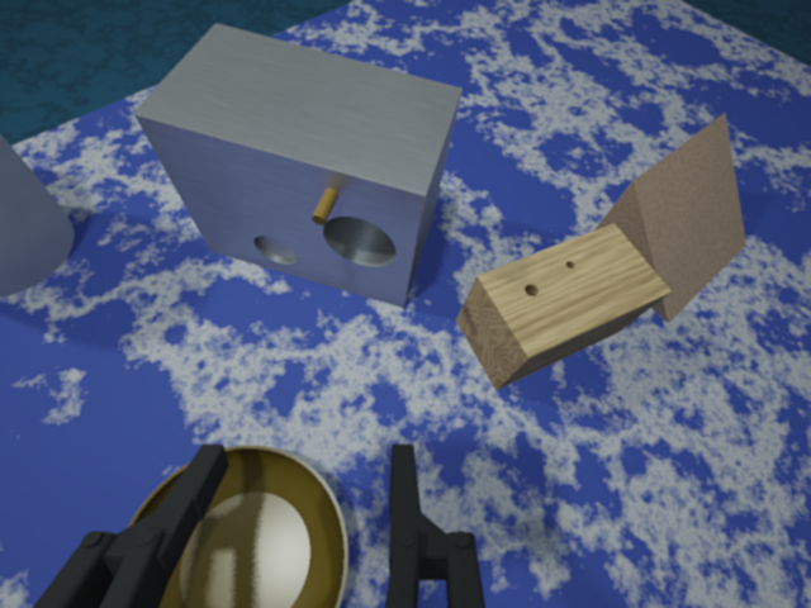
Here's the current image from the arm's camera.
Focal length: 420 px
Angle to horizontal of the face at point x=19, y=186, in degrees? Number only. 88
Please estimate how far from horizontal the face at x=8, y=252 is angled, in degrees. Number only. 86
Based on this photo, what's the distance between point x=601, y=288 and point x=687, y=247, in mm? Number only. 101
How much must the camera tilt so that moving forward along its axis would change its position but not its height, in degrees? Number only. 62
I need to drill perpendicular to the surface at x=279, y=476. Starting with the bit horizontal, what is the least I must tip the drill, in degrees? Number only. 51
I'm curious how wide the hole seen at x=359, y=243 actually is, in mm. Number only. 37
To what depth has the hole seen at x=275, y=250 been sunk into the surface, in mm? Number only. 4
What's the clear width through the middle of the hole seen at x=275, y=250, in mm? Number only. 24
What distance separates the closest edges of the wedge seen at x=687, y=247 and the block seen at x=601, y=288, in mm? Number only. 22
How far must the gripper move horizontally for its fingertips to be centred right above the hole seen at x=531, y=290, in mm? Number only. 122
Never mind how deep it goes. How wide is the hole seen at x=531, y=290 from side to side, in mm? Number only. 7
